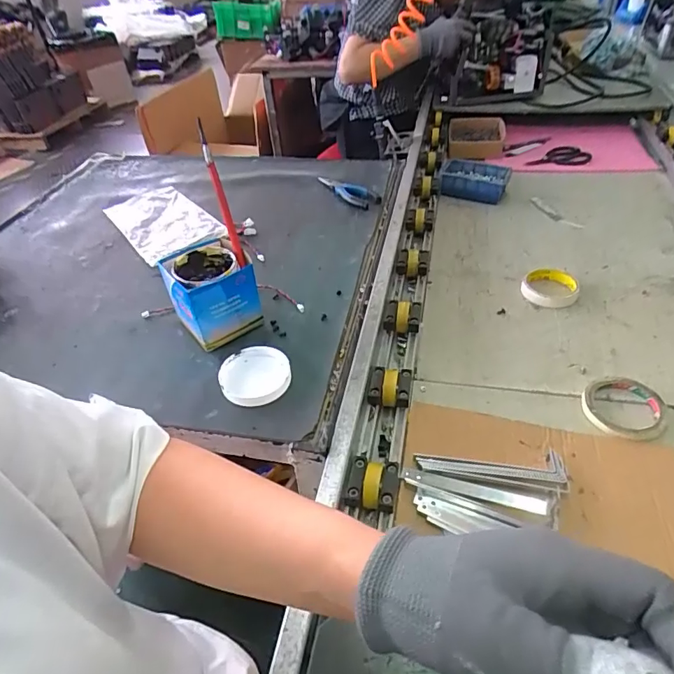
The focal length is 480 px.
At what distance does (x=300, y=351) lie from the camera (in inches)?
24.58

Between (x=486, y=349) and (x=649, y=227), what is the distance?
19.16 inches

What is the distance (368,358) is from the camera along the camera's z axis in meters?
0.61

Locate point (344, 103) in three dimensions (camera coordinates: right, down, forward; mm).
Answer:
(22, -686, 1404)

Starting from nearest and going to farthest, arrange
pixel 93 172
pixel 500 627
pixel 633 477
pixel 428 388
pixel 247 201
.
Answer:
pixel 500 627
pixel 633 477
pixel 428 388
pixel 247 201
pixel 93 172

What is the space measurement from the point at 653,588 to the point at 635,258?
0.83m

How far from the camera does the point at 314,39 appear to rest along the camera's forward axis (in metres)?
1.71

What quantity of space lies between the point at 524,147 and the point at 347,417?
1.05 m

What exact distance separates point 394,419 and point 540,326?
12.24 inches

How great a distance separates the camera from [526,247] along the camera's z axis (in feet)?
2.97

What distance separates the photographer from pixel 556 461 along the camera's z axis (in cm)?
55.6

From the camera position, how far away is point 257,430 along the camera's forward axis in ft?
1.76

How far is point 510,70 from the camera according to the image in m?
1.31

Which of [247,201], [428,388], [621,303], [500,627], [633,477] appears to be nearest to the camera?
[500,627]

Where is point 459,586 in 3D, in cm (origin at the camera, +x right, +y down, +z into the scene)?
(5.1, 10.3, 19.8)

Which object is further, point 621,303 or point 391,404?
point 621,303

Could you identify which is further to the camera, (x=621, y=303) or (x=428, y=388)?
(x=621, y=303)

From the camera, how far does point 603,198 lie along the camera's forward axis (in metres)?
1.04

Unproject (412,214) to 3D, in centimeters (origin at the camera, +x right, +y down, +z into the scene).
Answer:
(14.7, -23.7, 93.1)

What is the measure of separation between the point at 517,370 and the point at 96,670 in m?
0.60

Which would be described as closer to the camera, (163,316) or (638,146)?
(163,316)

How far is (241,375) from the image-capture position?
2.018ft

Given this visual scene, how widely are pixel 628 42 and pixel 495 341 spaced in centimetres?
127.5
